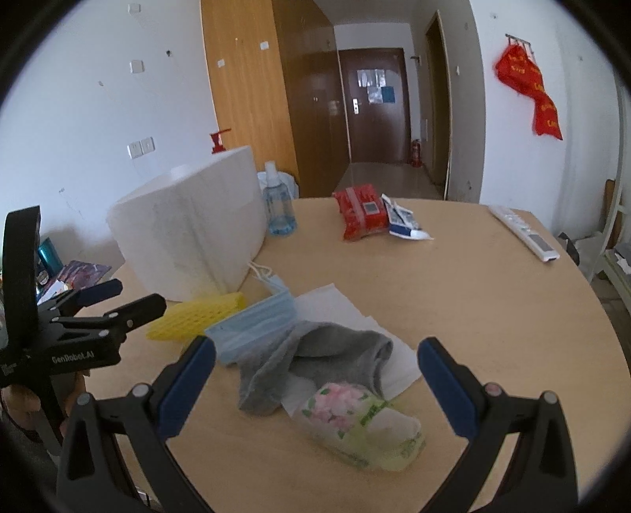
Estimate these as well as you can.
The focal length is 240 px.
how far is it the spot at <196, 375> to the spot at <458, 94>
I need it in centimeters.
Answer: 218.4
Can you tell if the spot at <231, 267> is closer to the camera than the spot at <272, 122>? Answer yes or no.
Answer: yes
Let me check the distance from the spot at <347, 88> to the spot at <155, 157>. I need it in centimeters.
Answer: 322.5
What distance separates the spot at <272, 122> from the spot at <231, 267>, in centimeters?
Answer: 153.0
checking depth order, the spot at <458, 94> or the spot at <196, 375> nearer the camera?
Answer: spot at <196, 375>
distance camera the spot at <306, 337>
I need it in centimeters.
Answer: 17.2
What's the z-distance of the spot at <347, 88> from the camera, in centimeters?
Answer: 297.9
From this vantage point, how far off is the spot at <155, 157>, in centimeters?
Answer: 103.9
